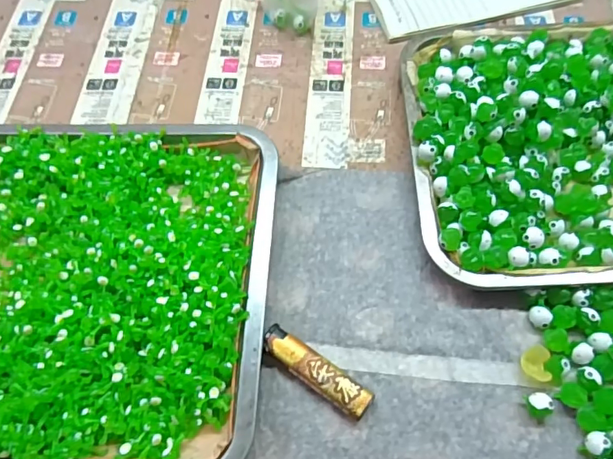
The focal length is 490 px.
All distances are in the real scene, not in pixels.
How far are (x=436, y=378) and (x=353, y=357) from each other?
0.06m

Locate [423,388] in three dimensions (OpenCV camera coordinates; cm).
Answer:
(7.7, 10.4, 31.7)

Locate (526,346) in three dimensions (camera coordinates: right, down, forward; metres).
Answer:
(0.148, 0.079, 0.324)

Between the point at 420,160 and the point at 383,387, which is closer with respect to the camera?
the point at 383,387

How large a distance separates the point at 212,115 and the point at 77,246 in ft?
0.50

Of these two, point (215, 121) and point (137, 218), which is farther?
point (215, 121)

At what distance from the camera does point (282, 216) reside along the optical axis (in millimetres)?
381

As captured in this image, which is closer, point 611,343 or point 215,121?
point 611,343

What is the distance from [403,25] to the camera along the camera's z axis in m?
0.45

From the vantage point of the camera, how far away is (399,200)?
380 mm

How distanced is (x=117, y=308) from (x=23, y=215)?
11.9 cm

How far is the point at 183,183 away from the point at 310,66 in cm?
16.0

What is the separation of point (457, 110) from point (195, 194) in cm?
21.4

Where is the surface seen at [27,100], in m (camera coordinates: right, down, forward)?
(-0.247, -0.115, 0.456)

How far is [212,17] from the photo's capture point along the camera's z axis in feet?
1.60

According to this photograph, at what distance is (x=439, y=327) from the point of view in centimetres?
33.4

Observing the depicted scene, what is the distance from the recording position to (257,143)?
1.273ft

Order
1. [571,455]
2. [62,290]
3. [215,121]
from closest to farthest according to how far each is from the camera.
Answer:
1. [571,455]
2. [62,290]
3. [215,121]

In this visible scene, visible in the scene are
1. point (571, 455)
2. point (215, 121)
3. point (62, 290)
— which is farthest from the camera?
point (215, 121)

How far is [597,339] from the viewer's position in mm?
312

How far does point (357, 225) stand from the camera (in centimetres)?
37.3

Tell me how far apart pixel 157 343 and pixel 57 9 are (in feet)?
1.23

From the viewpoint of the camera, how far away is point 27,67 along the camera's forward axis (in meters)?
0.47
